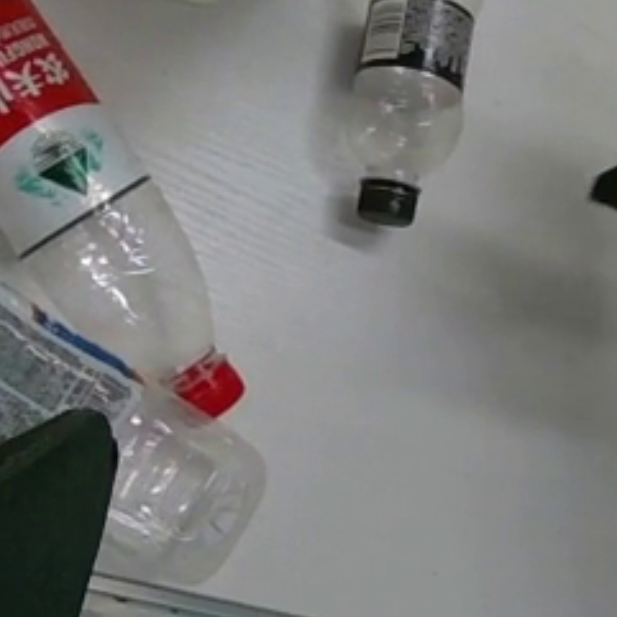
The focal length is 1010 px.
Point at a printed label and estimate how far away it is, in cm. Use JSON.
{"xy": [421, 32], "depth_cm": 49.7}
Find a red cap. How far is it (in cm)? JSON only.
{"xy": [211, 382], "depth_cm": 43.9}
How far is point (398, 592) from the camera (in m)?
0.524
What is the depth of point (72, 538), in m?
0.135
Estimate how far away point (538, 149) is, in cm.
60.1
